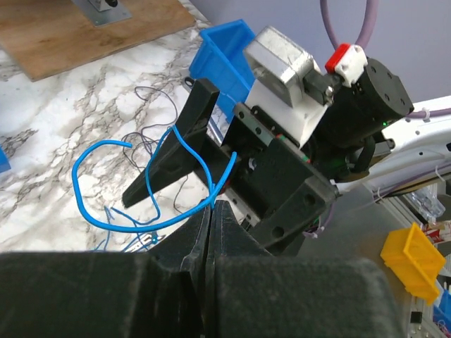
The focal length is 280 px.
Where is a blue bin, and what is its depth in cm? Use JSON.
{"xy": [220, 61], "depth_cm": 58.2}
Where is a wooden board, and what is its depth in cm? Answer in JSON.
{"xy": [47, 35], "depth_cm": 50.5}
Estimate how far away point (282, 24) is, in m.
0.709
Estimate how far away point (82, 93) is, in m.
0.510
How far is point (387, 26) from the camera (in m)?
0.600
